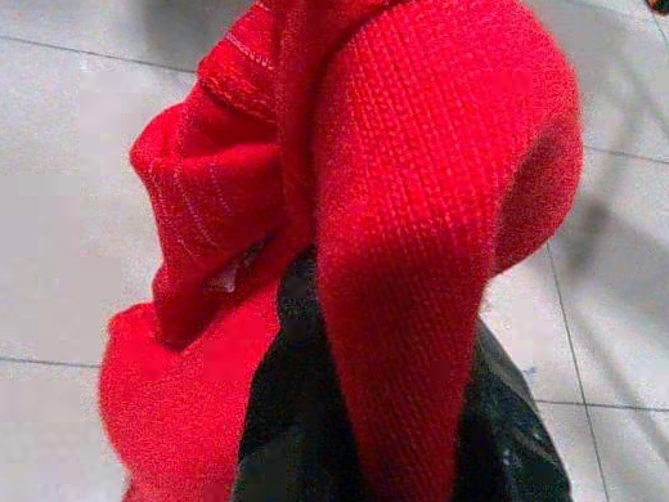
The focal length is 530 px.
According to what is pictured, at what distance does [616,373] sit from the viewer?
83.4 cm

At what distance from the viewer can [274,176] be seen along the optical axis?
97mm

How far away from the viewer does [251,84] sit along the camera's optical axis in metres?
0.09

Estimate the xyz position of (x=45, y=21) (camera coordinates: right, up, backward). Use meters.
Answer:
(-0.474, 0.377, -0.827)

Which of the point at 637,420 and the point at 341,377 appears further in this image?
the point at 637,420

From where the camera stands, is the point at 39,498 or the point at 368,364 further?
the point at 39,498

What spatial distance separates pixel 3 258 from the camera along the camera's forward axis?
65.8 cm

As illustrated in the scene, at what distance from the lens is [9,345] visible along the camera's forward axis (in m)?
0.62

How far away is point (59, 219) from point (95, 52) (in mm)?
311

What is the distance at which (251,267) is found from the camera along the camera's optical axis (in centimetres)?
12.2

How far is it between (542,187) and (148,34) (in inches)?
37.42

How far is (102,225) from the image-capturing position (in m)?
0.71

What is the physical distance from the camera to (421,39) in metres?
0.05

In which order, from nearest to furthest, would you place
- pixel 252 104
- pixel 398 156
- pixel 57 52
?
pixel 398 156 < pixel 252 104 < pixel 57 52

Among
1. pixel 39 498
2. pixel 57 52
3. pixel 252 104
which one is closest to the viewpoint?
pixel 252 104

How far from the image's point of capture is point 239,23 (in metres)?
0.09

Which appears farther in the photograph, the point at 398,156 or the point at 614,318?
the point at 614,318

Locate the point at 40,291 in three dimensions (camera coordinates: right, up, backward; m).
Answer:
(-0.375, -0.052, -0.652)

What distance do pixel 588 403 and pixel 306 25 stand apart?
0.88 meters

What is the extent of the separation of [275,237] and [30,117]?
0.80 m

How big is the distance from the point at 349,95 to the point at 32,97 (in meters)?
0.87

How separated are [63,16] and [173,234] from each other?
0.92 metres

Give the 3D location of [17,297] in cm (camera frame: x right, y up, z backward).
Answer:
(-39.8, -5.9, -64.2)
